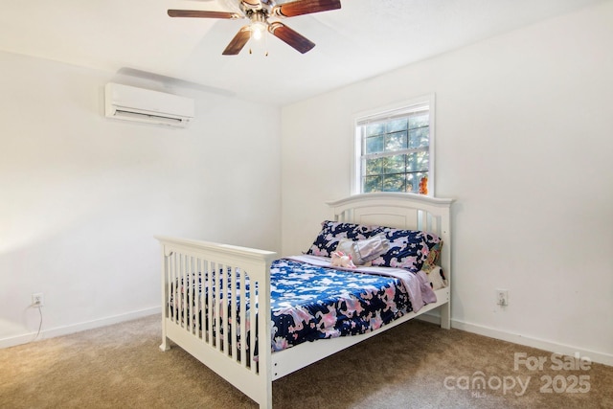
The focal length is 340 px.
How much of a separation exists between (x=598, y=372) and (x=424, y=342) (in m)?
1.05

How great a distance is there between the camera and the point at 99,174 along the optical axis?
3.14 metres

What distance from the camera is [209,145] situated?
3873 mm

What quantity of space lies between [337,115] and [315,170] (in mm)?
700

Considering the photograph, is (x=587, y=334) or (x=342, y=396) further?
(x=587, y=334)

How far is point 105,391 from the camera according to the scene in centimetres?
201

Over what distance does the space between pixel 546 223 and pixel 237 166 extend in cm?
311

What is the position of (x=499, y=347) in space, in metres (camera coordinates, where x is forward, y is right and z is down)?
(2.54, 1.43, 1.06)

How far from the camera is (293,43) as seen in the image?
89.0 inches

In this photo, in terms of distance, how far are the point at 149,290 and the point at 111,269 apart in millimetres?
426

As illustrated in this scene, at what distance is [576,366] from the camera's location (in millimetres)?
2236

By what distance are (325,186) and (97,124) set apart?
237 centimetres

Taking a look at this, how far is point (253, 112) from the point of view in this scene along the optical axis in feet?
14.1

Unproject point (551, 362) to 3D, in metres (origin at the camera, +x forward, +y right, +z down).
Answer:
(2.29, 1.64, 1.06)

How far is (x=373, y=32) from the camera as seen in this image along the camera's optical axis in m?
2.54

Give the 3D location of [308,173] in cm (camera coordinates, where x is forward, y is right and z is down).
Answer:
(422, 3, -38)

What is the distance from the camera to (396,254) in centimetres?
285

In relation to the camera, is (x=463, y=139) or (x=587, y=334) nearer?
(x=587, y=334)

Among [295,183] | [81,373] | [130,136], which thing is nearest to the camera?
[81,373]

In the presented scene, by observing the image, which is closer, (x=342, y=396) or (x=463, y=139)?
(x=342, y=396)

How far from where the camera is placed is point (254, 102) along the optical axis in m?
4.30

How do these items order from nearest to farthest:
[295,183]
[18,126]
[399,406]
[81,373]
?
[399,406] → [81,373] → [18,126] → [295,183]

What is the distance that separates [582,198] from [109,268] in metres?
3.87
